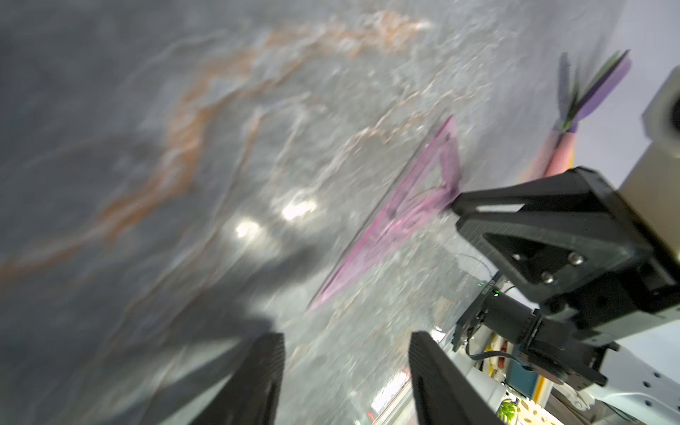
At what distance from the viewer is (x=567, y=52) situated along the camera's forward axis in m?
0.242

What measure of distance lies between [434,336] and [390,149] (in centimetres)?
24.8

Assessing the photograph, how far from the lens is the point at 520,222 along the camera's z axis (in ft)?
0.443

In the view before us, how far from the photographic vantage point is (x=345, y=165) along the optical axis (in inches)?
3.64

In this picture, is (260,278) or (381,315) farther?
(381,315)

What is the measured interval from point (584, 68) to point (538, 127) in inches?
6.02

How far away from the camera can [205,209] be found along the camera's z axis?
64 millimetres

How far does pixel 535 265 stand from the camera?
14.9 centimetres

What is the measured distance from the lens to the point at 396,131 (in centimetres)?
10.6

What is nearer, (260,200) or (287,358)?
(260,200)

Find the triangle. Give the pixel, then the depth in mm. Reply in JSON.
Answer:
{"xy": [397, 220], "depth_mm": 132}

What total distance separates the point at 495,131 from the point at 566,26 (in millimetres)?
130

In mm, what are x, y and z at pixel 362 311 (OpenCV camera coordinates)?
(12, 56, 140)

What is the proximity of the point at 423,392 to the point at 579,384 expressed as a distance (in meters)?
0.369

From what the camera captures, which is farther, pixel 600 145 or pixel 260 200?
pixel 600 145

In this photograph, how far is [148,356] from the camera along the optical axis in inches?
2.66

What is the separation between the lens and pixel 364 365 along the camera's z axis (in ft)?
0.557

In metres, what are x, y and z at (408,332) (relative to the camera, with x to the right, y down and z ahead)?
(0.058, 0.101, 0.209)
